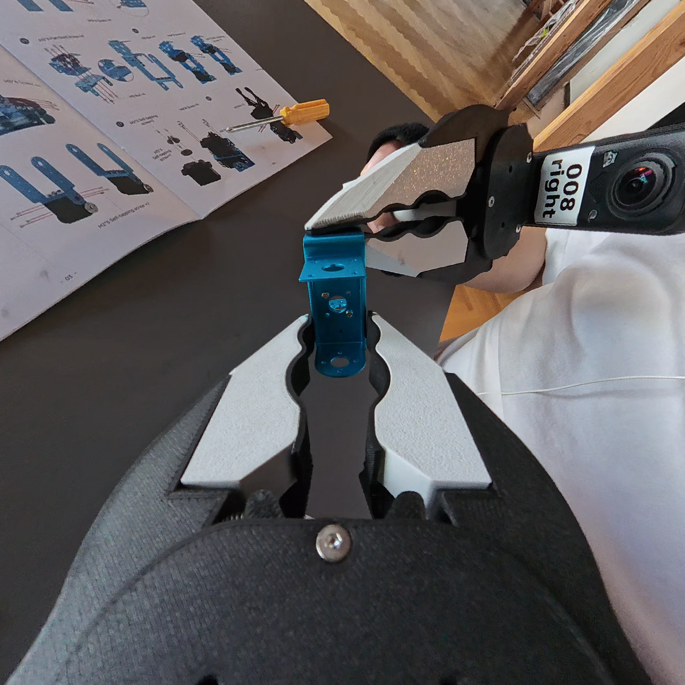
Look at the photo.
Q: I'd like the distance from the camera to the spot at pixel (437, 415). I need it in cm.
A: 7.9 centimetres
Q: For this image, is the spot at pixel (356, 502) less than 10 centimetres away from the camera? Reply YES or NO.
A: NO
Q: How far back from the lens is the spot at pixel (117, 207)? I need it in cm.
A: 20.1 centimetres
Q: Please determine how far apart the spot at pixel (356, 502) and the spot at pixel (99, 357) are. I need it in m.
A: 0.200 metres
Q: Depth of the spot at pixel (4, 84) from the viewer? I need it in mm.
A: 194 millimetres
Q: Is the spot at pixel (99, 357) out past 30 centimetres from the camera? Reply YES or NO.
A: NO
